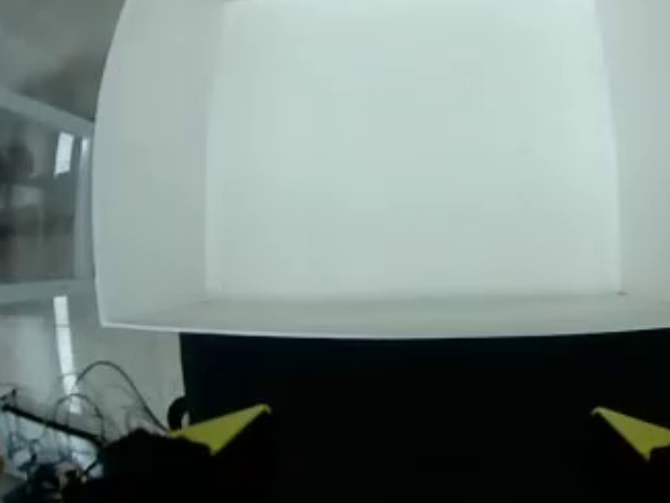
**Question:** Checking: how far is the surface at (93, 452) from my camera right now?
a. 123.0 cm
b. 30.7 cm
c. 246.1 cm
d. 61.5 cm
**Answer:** a

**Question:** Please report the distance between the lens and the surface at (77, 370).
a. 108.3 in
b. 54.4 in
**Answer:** b

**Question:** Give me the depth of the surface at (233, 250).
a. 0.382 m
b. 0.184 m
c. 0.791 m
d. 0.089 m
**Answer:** a

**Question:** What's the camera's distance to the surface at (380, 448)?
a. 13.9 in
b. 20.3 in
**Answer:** a

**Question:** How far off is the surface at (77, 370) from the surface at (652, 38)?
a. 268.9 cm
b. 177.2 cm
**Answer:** b

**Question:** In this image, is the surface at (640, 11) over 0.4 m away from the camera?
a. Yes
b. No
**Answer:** b

